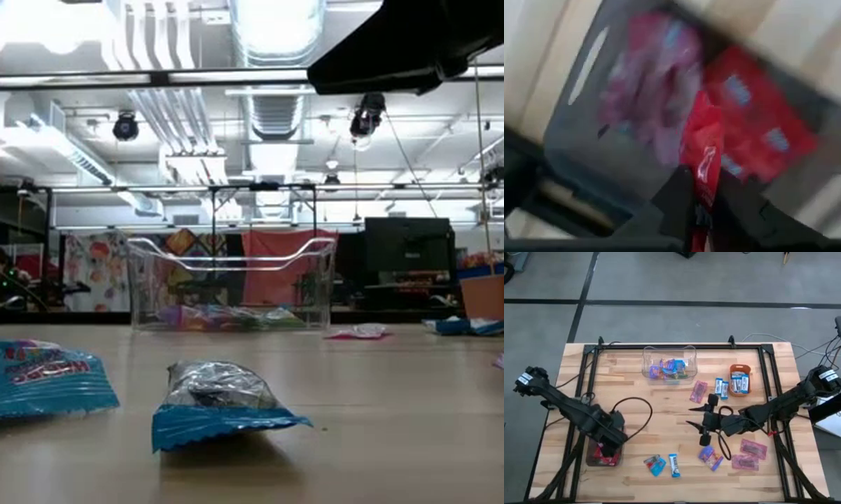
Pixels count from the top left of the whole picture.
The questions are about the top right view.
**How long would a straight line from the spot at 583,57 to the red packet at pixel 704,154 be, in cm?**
20.3 centimetres

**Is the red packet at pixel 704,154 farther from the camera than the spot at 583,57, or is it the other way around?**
the spot at 583,57

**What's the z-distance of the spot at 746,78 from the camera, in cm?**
23.7 centimetres

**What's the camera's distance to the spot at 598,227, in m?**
0.316 metres

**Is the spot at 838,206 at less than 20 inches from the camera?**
yes

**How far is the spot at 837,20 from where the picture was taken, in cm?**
22.5 centimetres

